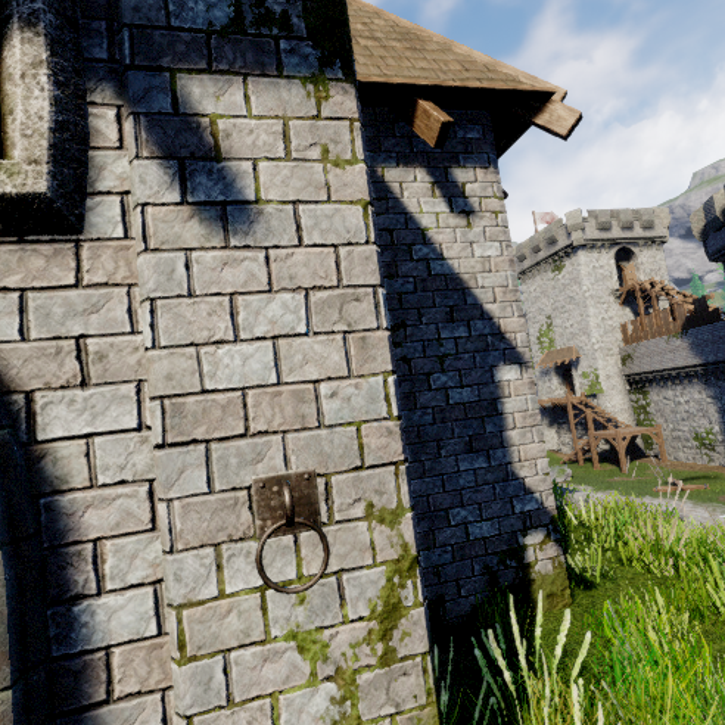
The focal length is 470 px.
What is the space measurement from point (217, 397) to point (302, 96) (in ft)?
4.35

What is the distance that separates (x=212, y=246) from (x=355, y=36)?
18.2ft

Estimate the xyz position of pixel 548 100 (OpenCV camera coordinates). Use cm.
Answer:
(216, -304, 559)

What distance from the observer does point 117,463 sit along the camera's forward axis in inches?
66.9

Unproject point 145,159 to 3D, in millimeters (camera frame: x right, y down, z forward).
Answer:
(-844, -784, 1825)

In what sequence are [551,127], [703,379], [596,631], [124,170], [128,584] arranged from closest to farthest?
[128,584] → [124,170] → [596,631] → [551,127] → [703,379]

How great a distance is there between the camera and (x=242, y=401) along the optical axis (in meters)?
1.80

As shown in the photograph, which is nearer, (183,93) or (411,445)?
(183,93)

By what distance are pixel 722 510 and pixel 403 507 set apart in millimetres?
30902

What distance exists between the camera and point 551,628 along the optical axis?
4.94 meters

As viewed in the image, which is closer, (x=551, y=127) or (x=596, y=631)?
(x=596, y=631)

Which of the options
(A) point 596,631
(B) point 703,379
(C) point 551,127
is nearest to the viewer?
(A) point 596,631

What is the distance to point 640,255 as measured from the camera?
1834 inches

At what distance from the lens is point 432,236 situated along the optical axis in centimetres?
554

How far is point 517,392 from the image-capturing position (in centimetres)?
555

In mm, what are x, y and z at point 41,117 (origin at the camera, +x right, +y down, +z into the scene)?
(-1147, -875, 1678)

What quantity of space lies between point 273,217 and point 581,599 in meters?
5.75

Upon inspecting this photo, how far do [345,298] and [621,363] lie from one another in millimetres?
48734

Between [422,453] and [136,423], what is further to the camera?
[422,453]

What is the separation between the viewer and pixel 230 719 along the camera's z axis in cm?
164

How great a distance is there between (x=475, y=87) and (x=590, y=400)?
148 ft

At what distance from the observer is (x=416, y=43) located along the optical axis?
6063mm

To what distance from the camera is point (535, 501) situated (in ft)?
17.8
